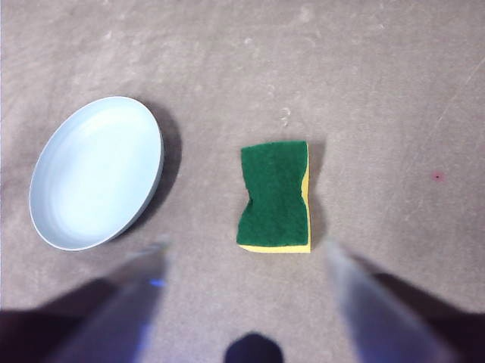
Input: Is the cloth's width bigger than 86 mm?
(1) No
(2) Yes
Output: 1
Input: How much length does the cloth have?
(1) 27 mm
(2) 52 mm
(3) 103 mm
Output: 3
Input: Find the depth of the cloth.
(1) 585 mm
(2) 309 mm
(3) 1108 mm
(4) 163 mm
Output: 2
